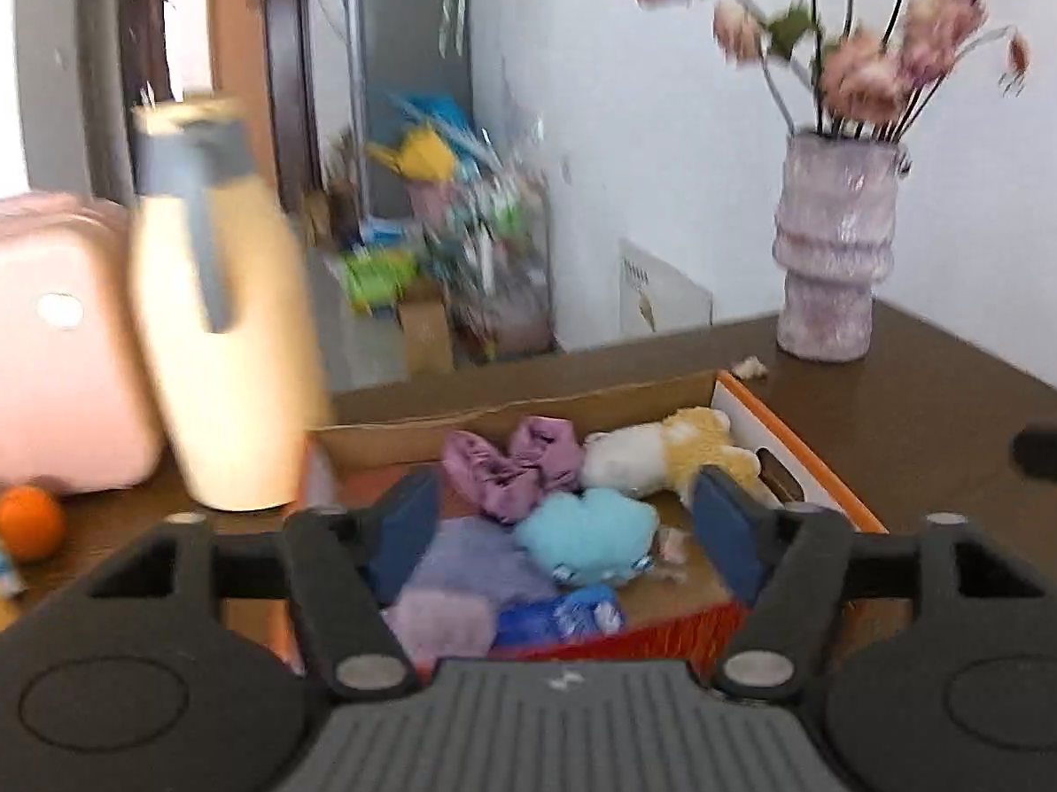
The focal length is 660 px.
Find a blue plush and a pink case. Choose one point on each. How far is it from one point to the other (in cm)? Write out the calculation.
Blue plush: at (589, 540), depth ≈ 40.1 cm
Pink case: at (3, 368), depth ≈ 37.9 cm
Gap across the image ≈ 46.8 cm
Depth gap = 40.1 − 37.9 = 2.2 cm
Total distance = √(gap across the image² + depth gap²) = √(46.8² + 2.2²) = 46.9 cm
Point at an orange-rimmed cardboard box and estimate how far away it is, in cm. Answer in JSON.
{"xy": [353, 464], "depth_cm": 46.5}
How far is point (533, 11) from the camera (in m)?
2.037
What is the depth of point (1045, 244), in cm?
59.5
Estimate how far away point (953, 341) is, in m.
0.716
